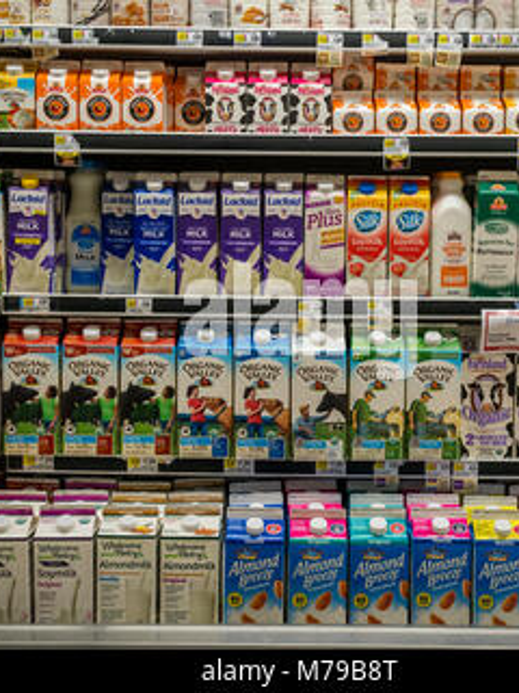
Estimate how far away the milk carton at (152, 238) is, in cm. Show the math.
Endpoints: (154, 181), (154, 295)
True size: about 36.9 cm
Apparent size = 295 - 181 = 114 px
Focal length: about 900 px
Depth = focal length * true size / apparent size = 900 * 36.9 / 114 = 291.3 cm
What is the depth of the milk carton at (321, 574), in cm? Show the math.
Endpoints: (317, 510), (317, 624)
True size: about 34.4 cm
Apparent size = 624 - 510 = 114 px
Depth = focal length * true size / apparent size = 900 * 34.4 / 114 = 271.6 cm
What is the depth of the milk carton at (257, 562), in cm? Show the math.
Endpoints: (256, 513), (256, 624)
True size: about 33.4 cm
Apparent size = 624 - 513 = 111 px
Depth = focal length * true size / apparent size = 900 * 33.4 / 111 = 270.8 cm
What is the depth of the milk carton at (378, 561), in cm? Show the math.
Endpoints: (379, 513), (378, 624)
True size: about 33.8 cm
Apparent size = sqrt((379 - 378)^2 + (624 - 513)^2) = 111 px
Depth = focal length * true size / apparent size = 900 * 33.8 / 111 = 274.1 cm
